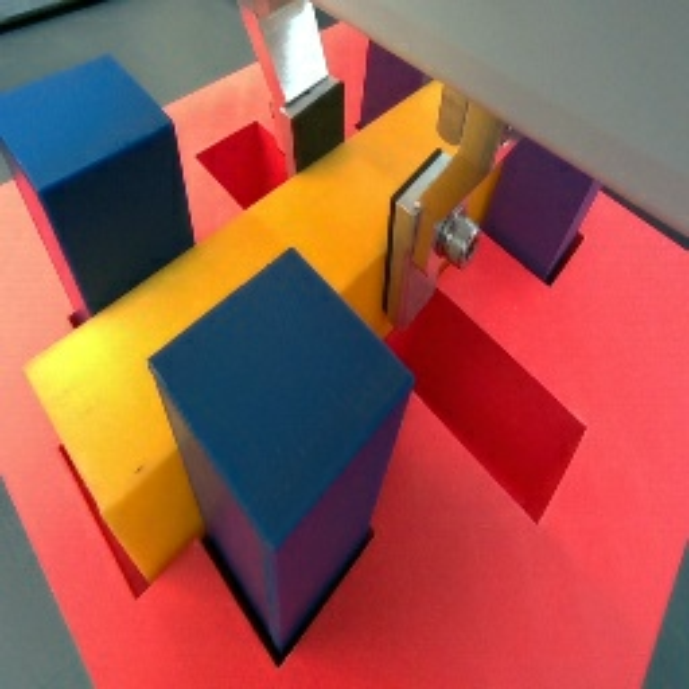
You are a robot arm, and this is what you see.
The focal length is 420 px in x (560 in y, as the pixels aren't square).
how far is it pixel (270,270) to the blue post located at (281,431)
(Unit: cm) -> 2.4 cm.
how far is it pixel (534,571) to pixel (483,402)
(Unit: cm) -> 6.0 cm.
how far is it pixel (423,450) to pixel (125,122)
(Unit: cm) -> 9.9 cm.
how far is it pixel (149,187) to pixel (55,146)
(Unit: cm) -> 1.9 cm.
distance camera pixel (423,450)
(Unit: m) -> 0.122 m.
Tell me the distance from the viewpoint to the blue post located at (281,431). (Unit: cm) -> 6.0 cm.
